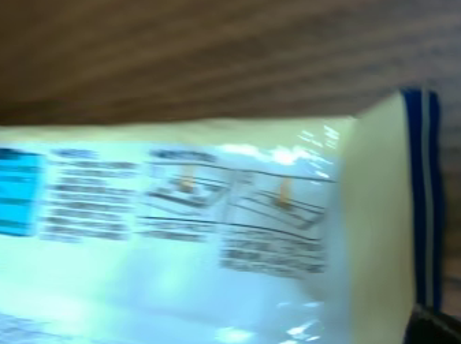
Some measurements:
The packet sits 5.4 cm from the gripper's fingertips.
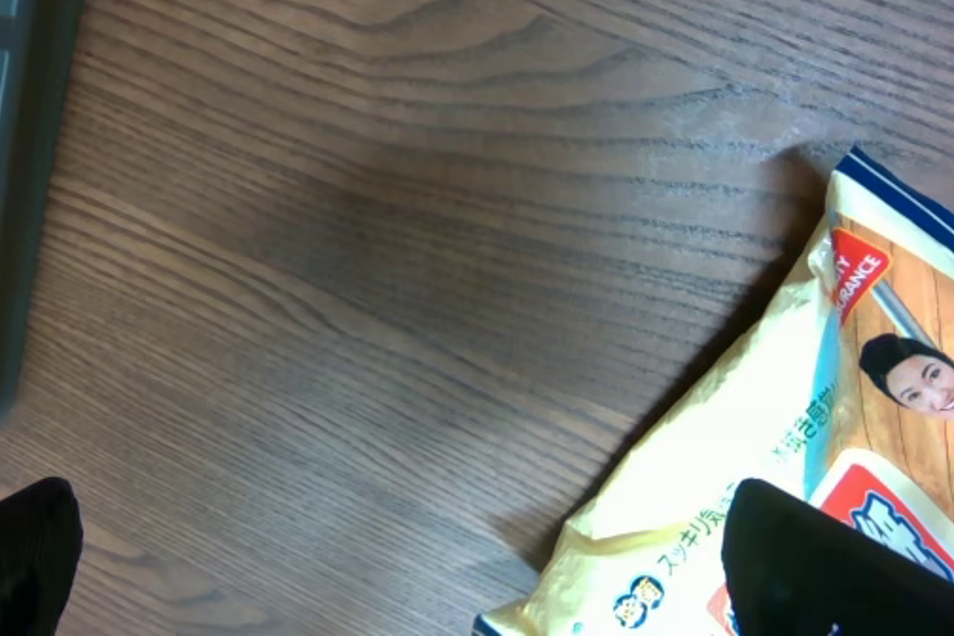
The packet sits 16.4 cm from the gripper's fingertips.
